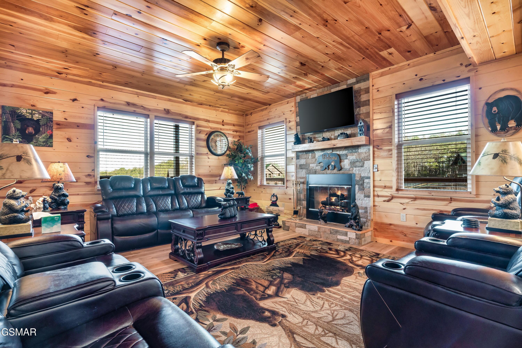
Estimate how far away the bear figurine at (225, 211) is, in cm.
333.0
